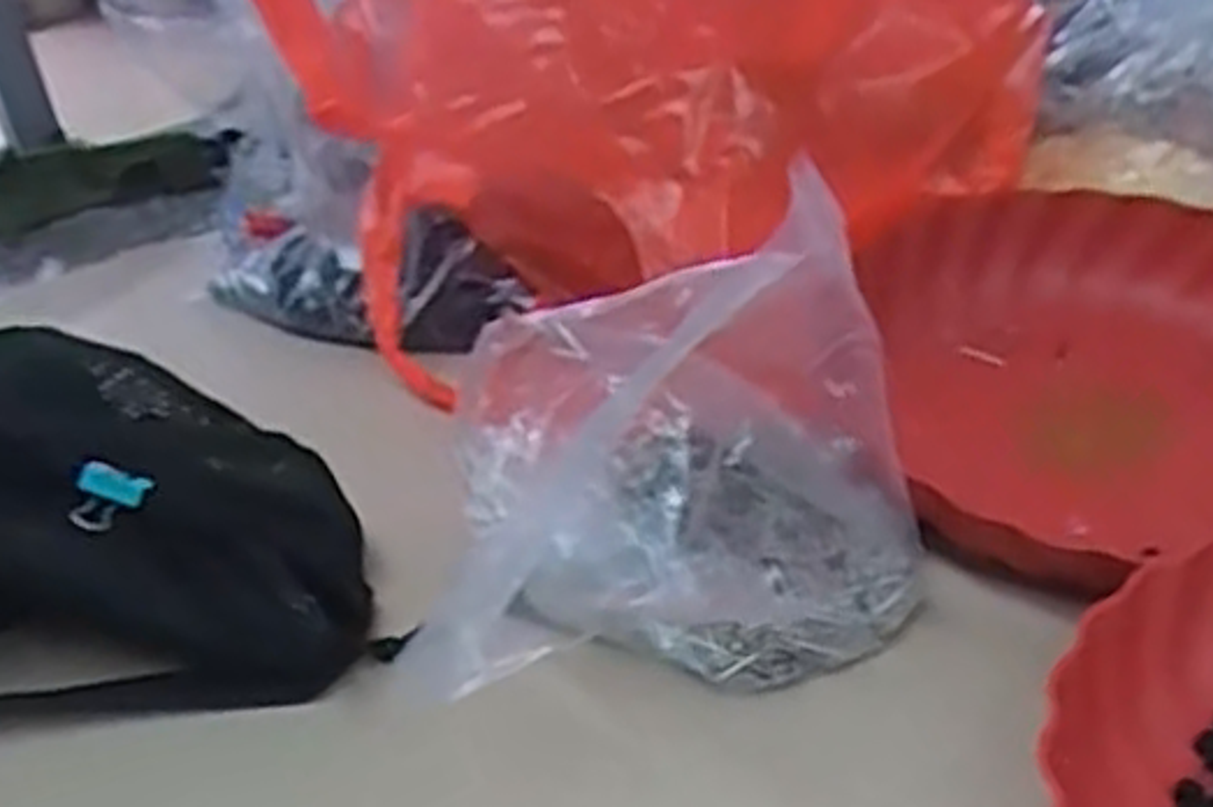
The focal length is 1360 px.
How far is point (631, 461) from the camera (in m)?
0.40
